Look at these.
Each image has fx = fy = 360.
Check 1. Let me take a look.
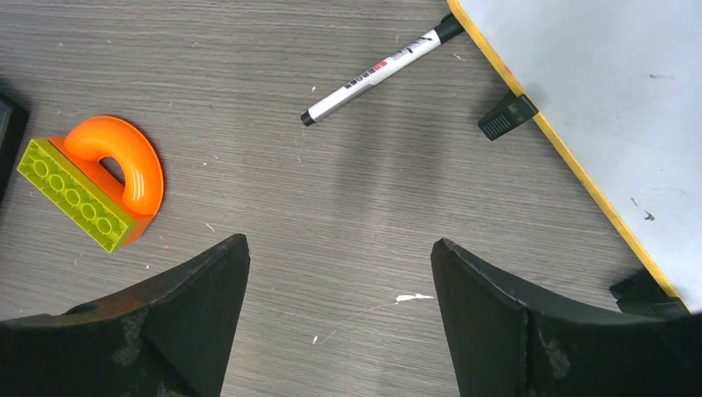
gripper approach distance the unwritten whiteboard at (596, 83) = 6.6 centimeters
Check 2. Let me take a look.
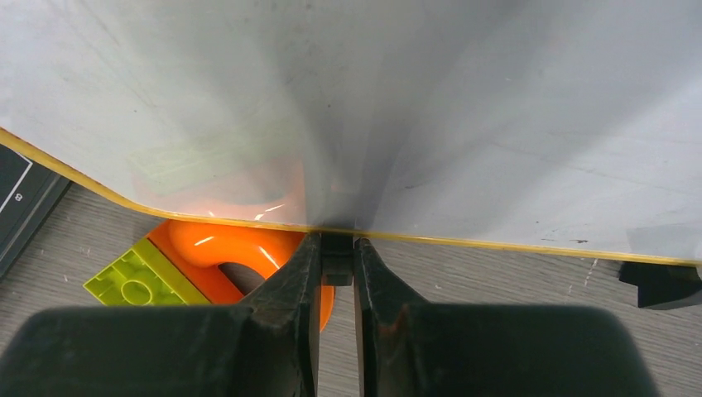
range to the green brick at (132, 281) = 14.6 centimeters
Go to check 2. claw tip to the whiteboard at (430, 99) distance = 10.0 centimeters
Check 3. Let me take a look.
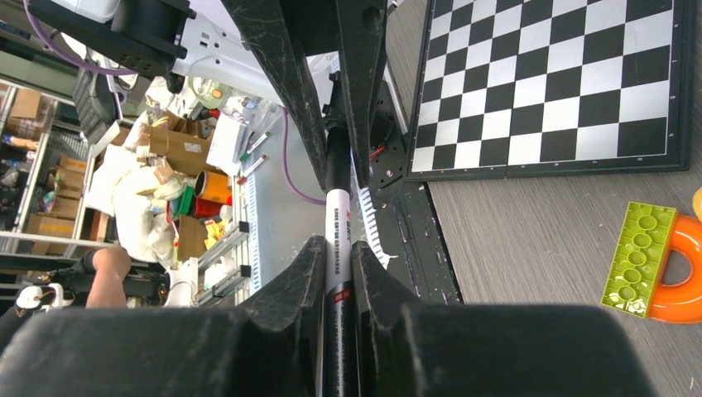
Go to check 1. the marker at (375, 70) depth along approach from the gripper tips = 12.4 centimeters
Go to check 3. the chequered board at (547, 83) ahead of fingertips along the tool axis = 28.4 centimeters
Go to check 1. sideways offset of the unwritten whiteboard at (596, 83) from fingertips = right: 12.0 centimeters
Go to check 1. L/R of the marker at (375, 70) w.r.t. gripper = right
